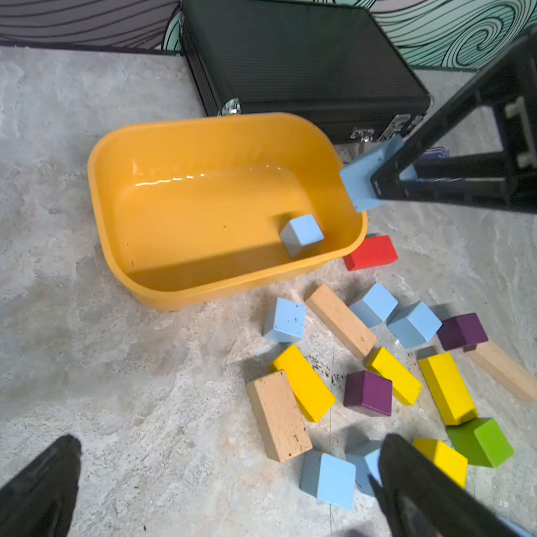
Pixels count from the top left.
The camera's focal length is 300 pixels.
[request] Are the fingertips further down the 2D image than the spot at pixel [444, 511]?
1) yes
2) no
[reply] 2
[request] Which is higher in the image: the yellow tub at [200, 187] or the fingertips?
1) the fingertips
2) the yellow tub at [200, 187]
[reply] 2
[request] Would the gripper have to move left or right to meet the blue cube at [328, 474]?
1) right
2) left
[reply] 1
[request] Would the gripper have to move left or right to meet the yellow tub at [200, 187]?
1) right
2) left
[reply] 2
